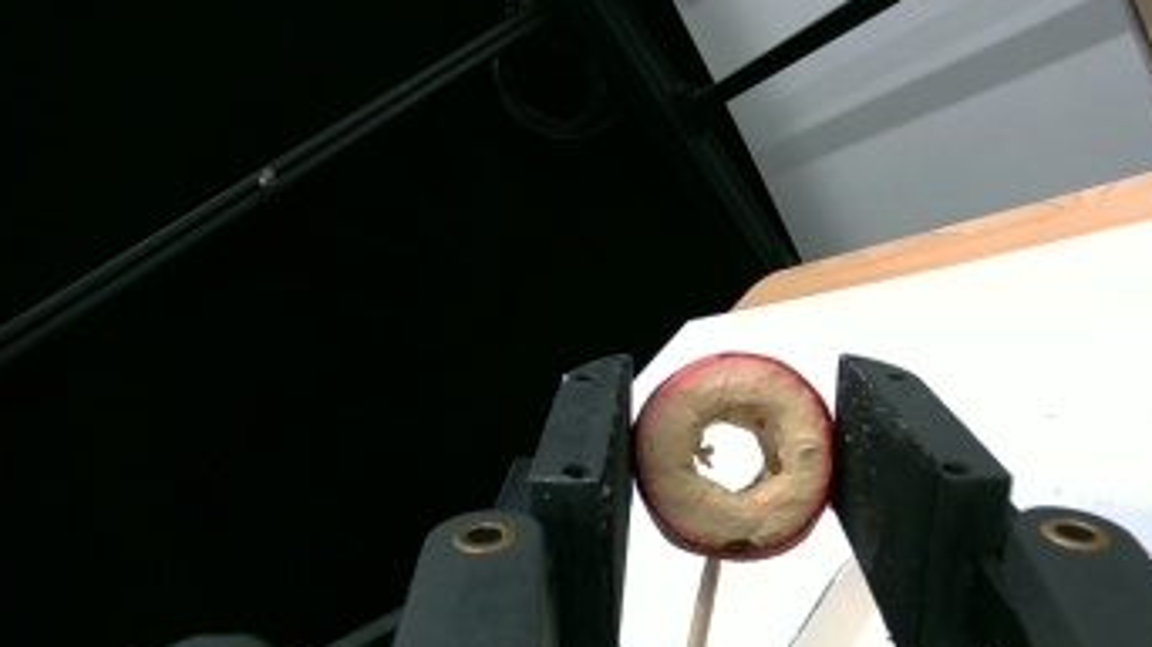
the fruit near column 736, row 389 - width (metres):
0.02
